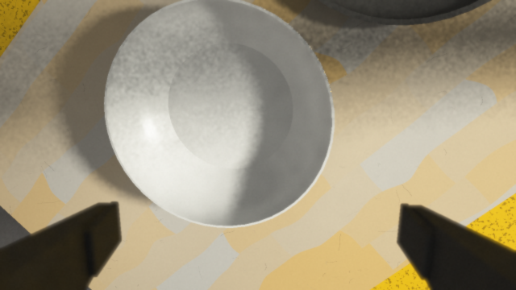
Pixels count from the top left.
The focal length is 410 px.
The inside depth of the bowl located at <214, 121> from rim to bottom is 43 mm.
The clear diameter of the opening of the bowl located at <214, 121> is 155 mm.
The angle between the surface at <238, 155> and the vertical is 90°.
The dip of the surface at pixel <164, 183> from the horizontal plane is 63°.
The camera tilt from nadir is 19°.
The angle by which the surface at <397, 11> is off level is 39°.
